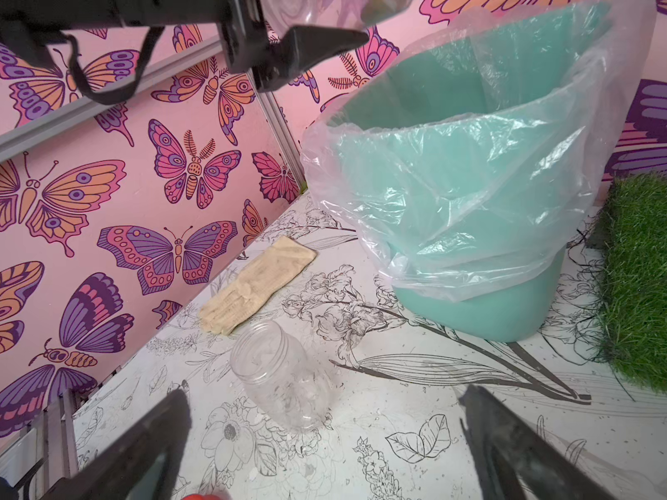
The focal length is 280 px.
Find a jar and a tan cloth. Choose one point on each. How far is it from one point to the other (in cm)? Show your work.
Jar: at (287, 382), depth: about 29.0 cm
Tan cloth: at (281, 263), depth: about 59.8 cm
Gap across the image: about 11.1 cm
Depth gap = 59.8 - 29.0 = 30.8 cm
Straight-line distance = sqrt(gap across the image^2 + depth gap^2) = sqrt(11.1^2 + 30.8^2) = 32.7 cm
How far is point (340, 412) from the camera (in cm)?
33.9
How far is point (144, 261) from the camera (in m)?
0.633
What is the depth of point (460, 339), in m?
0.346
